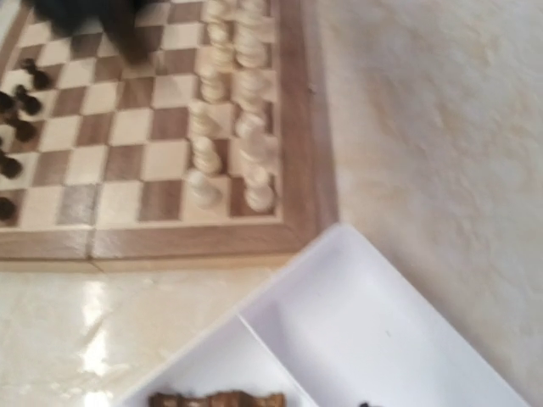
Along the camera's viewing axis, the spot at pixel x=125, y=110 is 31.0cm out.
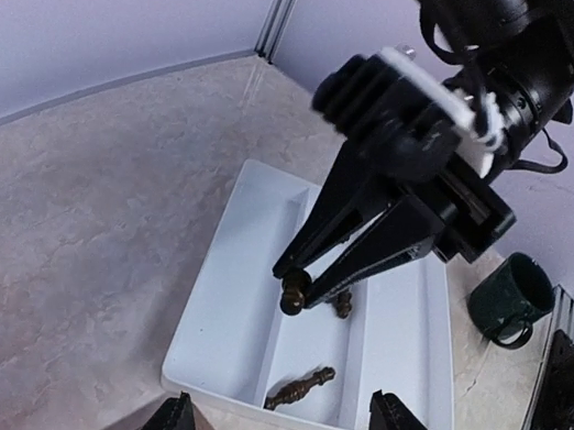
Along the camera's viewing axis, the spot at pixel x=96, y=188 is 38.1cm out.
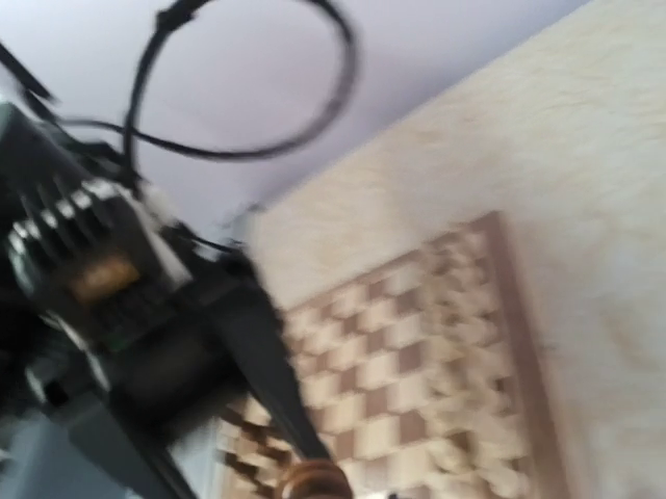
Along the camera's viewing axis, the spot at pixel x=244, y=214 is 87.8cm out.
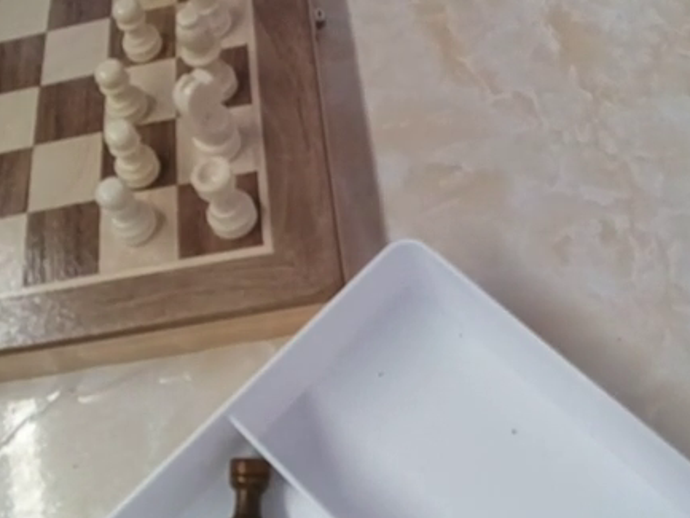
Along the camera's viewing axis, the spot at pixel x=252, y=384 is 25.0cm out.
